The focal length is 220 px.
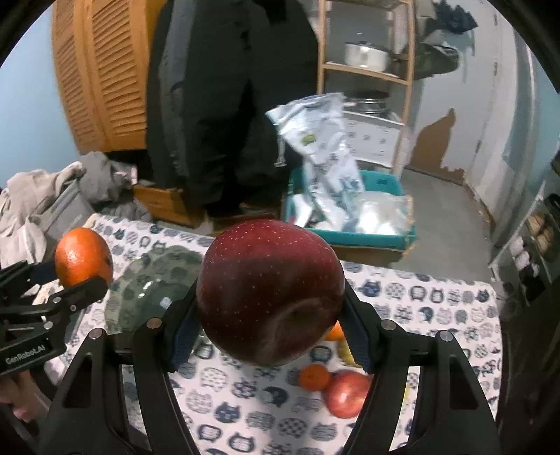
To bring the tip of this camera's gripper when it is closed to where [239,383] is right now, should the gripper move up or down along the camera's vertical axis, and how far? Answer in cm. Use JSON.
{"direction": "down", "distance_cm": 19.2}

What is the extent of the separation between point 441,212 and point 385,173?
81.4cm

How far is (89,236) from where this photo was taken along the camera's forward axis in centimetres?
12.8

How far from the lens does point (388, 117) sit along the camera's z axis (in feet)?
2.033

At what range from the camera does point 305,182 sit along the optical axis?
545 millimetres

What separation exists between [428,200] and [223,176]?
128.3 cm

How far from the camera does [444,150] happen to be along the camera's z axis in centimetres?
116.0

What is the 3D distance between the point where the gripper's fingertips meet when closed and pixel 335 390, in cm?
21.6

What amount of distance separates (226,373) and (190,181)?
1.646 ft

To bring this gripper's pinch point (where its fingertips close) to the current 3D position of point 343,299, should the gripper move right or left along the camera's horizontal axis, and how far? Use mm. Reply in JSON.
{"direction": "right", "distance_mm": 31}

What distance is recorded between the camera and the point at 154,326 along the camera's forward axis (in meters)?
0.068

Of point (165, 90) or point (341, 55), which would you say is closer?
point (165, 90)

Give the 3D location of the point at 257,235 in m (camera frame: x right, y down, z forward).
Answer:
(-0.005, 0.004, 0.084)

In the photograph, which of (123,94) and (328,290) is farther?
(123,94)

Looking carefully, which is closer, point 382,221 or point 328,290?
point 328,290

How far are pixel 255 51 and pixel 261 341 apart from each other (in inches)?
22.98

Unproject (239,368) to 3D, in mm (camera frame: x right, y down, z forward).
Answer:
(-47, 212, 271)

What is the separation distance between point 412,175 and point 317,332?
1.660 metres

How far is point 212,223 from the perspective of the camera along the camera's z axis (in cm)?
95.9

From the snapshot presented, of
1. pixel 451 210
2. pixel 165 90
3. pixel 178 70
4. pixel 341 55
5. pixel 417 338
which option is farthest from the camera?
pixel 451 210

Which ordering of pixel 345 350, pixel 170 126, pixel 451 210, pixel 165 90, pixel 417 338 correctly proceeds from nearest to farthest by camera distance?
pixel 417 338, pixel 345 350, pixel 165 90, pixel 170 126, pixel 451 210

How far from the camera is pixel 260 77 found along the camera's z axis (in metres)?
0.444

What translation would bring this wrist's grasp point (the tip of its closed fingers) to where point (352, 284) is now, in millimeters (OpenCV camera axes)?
(150, 70, 240)

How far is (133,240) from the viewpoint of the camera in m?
0.467

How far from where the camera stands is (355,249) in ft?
1.695

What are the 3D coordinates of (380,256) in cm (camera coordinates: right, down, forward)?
(29.4, 8.0, 52.1)

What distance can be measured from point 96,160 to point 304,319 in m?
1.014
